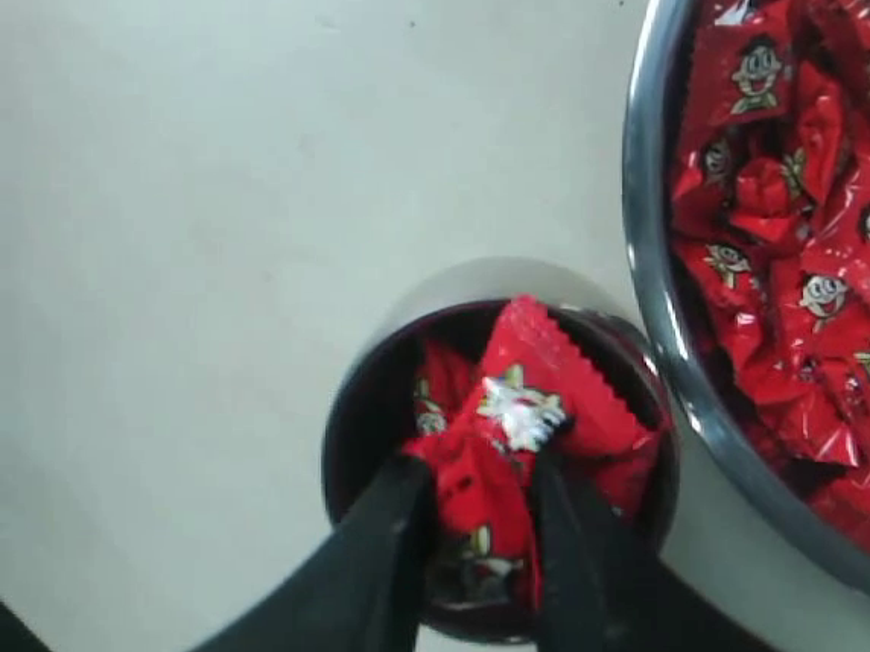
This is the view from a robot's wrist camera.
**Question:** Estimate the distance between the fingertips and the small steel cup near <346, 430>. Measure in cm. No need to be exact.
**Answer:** 4 cm

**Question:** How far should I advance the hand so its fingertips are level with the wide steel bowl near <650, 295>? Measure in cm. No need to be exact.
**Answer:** 6 cm

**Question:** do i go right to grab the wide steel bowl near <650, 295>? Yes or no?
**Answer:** yes

